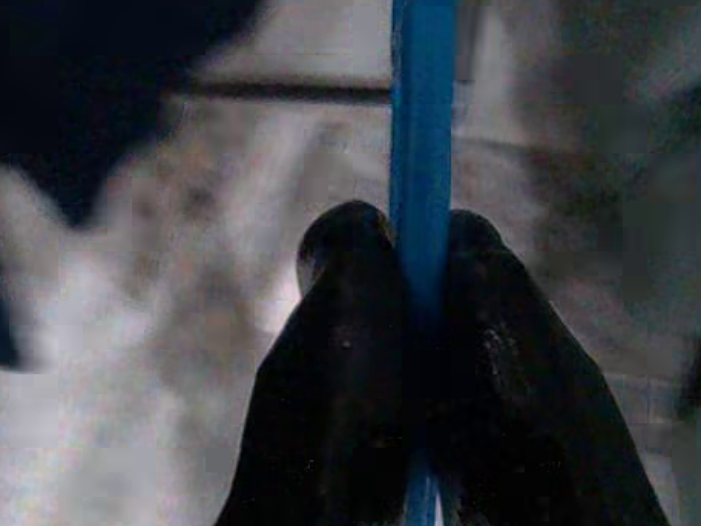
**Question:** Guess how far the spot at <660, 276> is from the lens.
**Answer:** 635 mm

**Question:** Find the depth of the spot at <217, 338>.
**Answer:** 751 mm

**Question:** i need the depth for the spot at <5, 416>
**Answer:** 715 mm

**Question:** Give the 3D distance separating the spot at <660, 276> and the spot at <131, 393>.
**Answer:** 595 mm

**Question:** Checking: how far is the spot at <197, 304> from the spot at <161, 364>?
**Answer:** 80 mm

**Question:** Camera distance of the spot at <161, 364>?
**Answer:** 738 mm

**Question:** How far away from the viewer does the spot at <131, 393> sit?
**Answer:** 728 mm

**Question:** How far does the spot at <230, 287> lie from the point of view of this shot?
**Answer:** 769 mm

